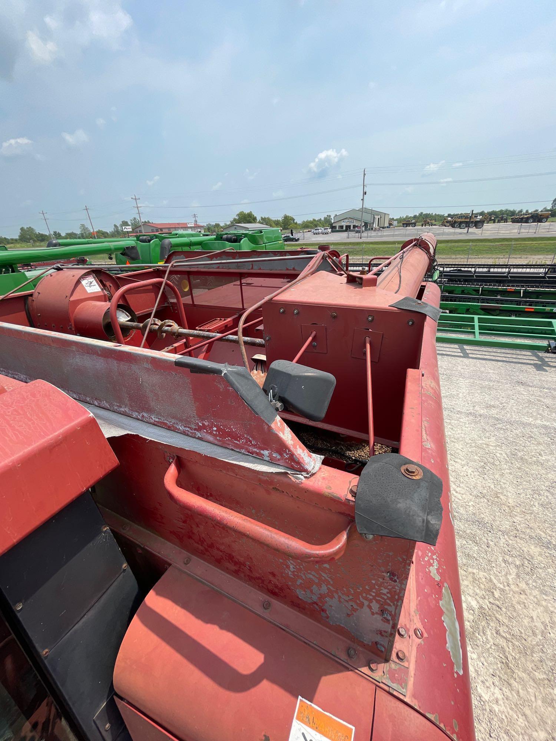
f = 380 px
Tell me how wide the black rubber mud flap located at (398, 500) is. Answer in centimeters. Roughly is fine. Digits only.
18
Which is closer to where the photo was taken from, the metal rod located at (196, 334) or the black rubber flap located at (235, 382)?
black rubber flap
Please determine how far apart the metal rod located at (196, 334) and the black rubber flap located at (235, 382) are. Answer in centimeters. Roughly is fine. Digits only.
144
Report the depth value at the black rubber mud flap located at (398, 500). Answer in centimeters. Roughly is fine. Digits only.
69
